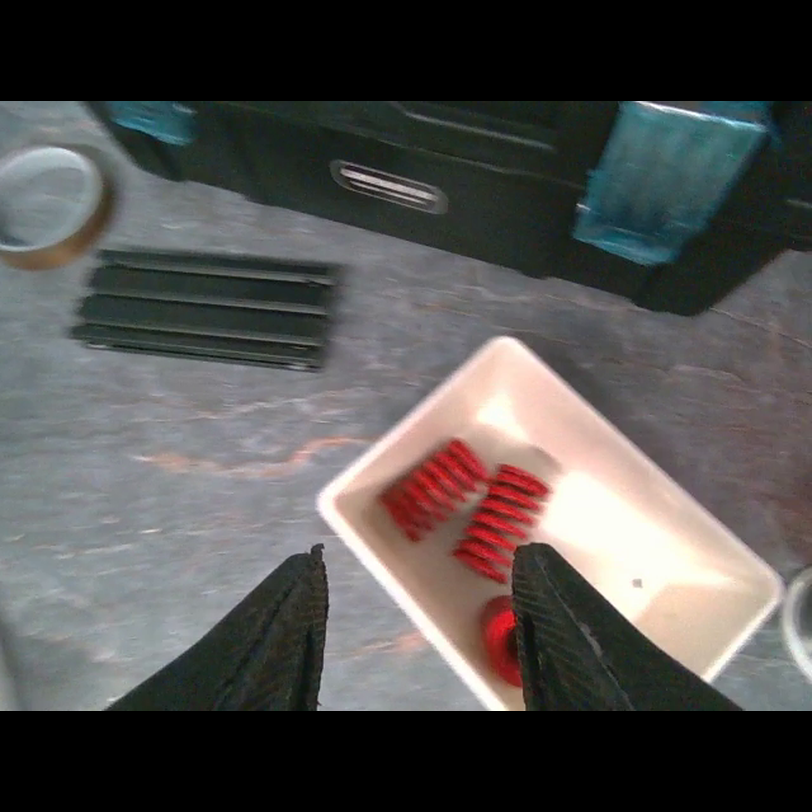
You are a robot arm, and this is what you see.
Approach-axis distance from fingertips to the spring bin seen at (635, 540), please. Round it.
13 cm
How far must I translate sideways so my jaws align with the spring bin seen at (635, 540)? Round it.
right 12 cm
